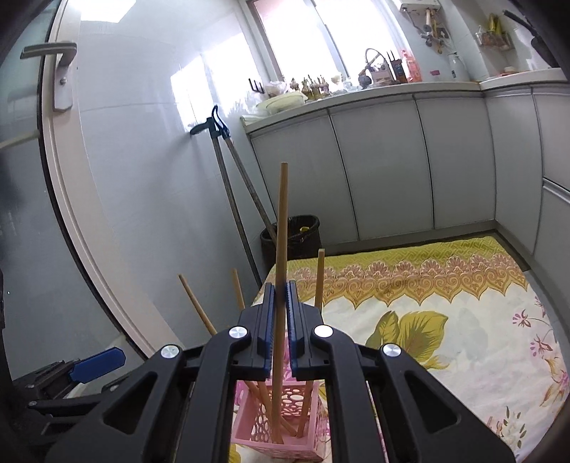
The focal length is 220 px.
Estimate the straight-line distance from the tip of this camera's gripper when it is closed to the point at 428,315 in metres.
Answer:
0.308

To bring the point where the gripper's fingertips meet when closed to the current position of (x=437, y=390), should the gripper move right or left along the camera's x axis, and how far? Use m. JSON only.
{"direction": "right", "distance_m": 0.048}

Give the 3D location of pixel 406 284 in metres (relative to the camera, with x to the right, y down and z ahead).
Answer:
(0.246, 0.095, 0.372)

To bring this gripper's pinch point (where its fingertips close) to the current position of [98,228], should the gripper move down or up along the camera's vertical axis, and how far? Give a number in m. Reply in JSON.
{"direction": "up", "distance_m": 0.048}

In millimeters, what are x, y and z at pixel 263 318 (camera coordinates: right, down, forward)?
(-7, 35, 87)

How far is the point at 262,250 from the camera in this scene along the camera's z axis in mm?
960

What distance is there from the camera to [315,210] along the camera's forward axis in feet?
3.485

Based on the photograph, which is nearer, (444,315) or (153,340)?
(444,315)

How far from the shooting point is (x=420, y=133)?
739mm

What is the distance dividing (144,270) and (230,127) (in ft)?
2.332

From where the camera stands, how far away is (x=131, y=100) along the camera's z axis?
1.359 feet

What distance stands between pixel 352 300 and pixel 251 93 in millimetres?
1254

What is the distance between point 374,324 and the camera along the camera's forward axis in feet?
1.058

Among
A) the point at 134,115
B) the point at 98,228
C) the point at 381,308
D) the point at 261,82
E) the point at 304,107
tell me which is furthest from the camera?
the point at 261,82

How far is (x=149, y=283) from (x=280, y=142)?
0.815 meters

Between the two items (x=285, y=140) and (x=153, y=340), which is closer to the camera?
(x=153, y=340)

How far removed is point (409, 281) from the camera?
375 mm

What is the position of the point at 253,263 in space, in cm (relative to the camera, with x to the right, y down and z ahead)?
(-9.7, 9.7, 76.1)

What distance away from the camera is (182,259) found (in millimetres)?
567

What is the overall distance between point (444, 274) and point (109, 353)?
529 millimetres

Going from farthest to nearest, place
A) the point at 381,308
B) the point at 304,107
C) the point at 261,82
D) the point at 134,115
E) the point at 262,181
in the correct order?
the point at 261,82
the point at 262,181
the point at 304,107
the point at 134,115
the point at 381,308

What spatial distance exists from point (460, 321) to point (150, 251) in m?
0.661

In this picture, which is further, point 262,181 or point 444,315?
point 262,181

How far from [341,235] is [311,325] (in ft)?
3.395

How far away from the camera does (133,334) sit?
279 millimetres

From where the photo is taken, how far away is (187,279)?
1.873ft

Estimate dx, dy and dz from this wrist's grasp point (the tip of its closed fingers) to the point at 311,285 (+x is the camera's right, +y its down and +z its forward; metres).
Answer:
(0.067, 0.072, 0.341)
